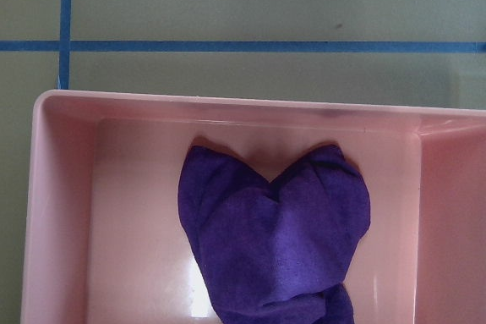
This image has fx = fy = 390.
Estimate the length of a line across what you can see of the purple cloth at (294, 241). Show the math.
Physical span ≈ 14.4 cm
Endpoints: (189, 241), (357, 241)
Span in pixels = 357 - 189 = 168 px
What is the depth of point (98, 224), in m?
0.366
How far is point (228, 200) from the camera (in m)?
0.326
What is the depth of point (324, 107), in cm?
26.5
